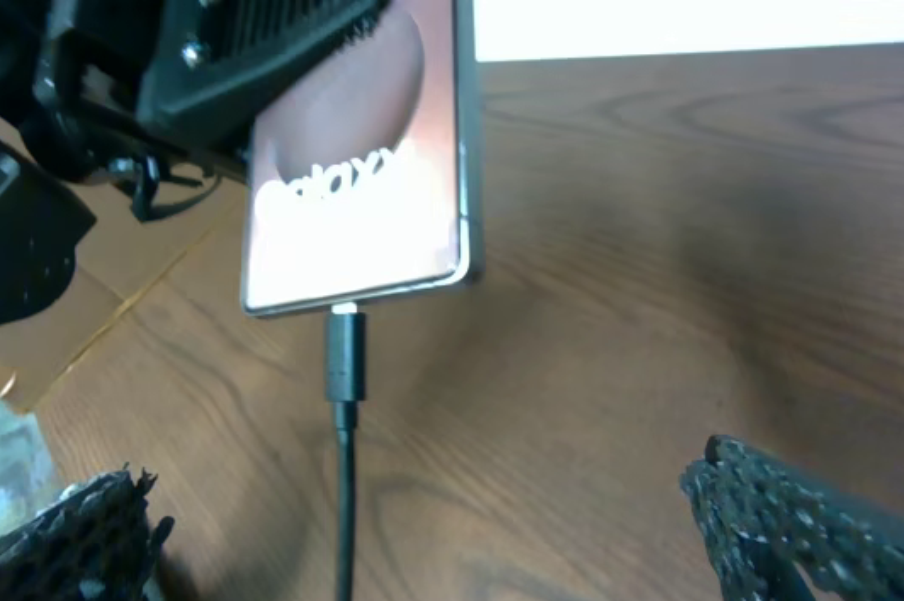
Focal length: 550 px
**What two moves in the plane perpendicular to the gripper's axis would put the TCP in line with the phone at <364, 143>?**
0.4 in left, then 1.9 in up

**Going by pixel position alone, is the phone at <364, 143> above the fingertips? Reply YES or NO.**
YES

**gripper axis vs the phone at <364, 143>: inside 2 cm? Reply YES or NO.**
NO

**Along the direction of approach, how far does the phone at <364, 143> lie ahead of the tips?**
3.0 in

